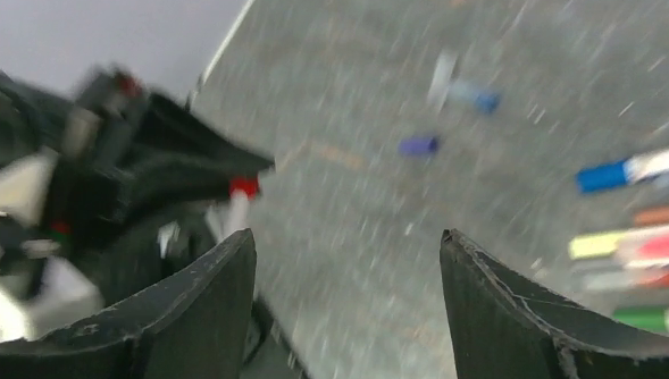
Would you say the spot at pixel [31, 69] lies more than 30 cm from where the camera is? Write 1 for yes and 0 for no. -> 1
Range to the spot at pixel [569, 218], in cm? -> 31.9 cm
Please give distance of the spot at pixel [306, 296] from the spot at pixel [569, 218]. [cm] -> 24.3 cm
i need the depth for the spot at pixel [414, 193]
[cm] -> 40.2 cm
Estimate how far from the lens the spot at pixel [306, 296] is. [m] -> 0.458 m
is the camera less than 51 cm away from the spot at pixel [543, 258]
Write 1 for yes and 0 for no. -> 1
